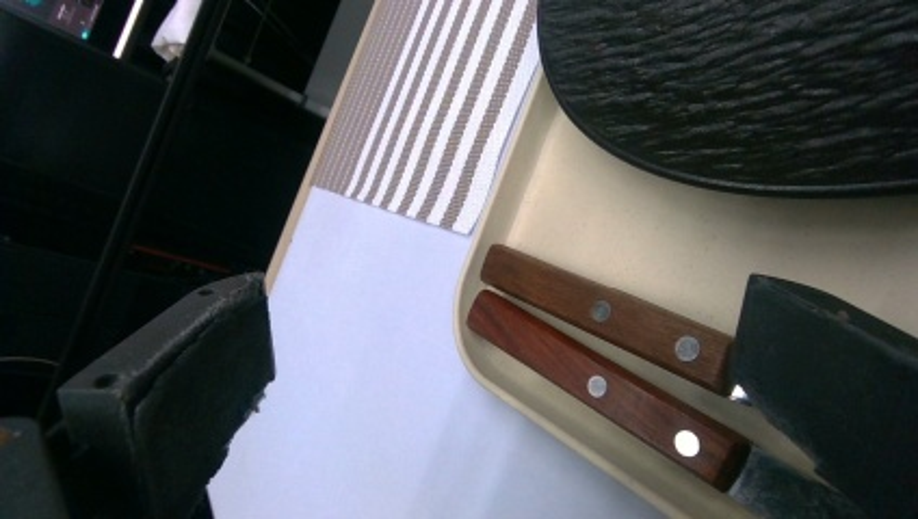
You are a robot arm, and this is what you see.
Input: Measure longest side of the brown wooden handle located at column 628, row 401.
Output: 0.094 metres
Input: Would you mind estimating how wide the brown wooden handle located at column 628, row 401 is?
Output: 0.013 metres
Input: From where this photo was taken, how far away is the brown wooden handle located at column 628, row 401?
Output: 0.123 metres
